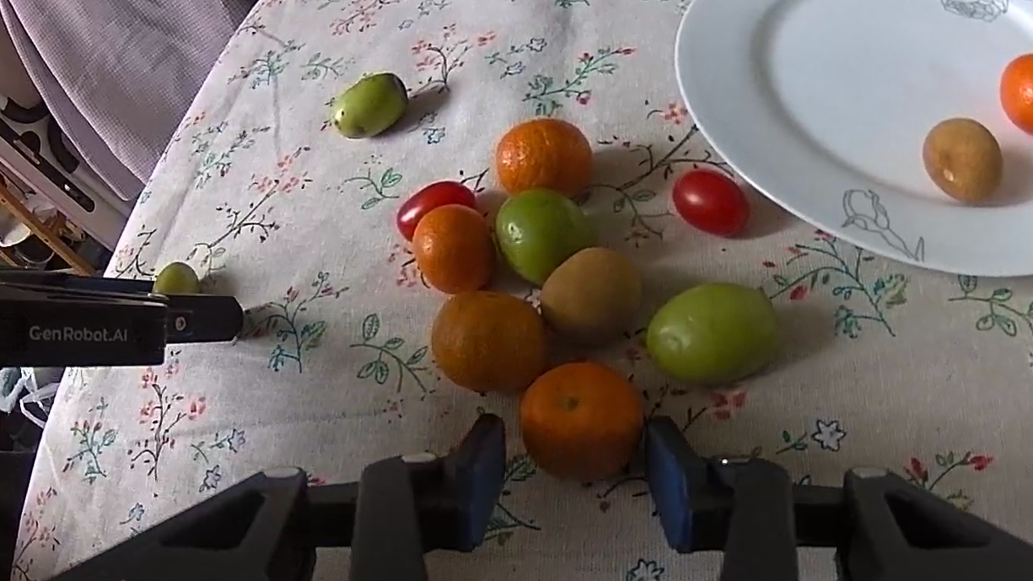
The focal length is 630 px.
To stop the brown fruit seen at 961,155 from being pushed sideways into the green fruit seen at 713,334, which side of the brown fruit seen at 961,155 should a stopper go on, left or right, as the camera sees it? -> left
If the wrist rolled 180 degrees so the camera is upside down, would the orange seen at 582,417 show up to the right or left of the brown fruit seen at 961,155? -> right
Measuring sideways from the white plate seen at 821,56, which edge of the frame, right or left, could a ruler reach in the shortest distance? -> right
